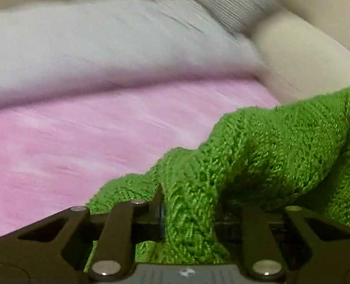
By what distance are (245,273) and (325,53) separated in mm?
934

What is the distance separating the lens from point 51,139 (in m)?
0.625

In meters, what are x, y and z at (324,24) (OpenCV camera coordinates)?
(0.597, -0.463, 0.903)

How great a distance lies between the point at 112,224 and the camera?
0.087 metres

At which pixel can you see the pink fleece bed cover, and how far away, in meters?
[26, 146], 0.594 meters

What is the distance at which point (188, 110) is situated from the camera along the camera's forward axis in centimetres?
79.6

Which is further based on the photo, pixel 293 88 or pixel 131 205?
pixel 293 88

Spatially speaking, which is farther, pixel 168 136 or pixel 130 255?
pixel 168 136

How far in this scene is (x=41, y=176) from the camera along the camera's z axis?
0.548 metres

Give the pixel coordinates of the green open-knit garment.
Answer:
[284, 153]

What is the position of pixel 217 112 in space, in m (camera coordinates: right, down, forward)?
(0.127, -0.088, 0.815)

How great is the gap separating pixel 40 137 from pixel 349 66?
36.34 inches

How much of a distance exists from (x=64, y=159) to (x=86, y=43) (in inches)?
14.17

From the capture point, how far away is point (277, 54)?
0.941m

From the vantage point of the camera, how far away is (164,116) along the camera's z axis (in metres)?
0.758

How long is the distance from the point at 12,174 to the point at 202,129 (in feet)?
1.639

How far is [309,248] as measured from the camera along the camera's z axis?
0.067 metres

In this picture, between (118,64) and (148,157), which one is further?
(118,64)

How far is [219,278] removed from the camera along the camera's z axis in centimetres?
5.9
